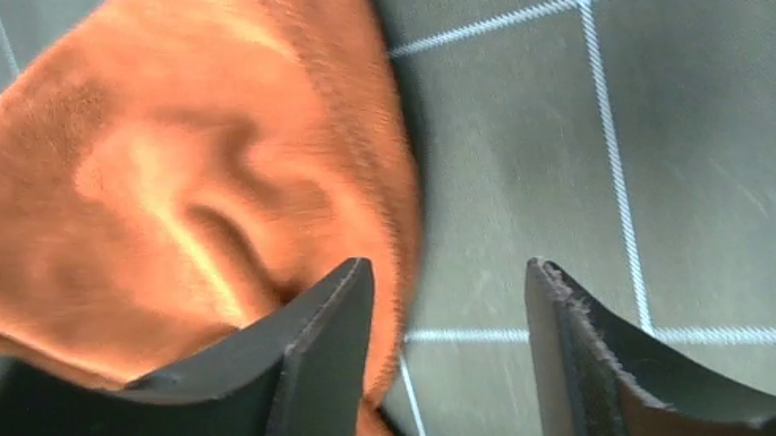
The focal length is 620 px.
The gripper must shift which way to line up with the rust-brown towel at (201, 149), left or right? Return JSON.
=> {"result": "left"}
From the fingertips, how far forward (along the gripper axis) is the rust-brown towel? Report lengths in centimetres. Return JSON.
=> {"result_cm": 9.2}
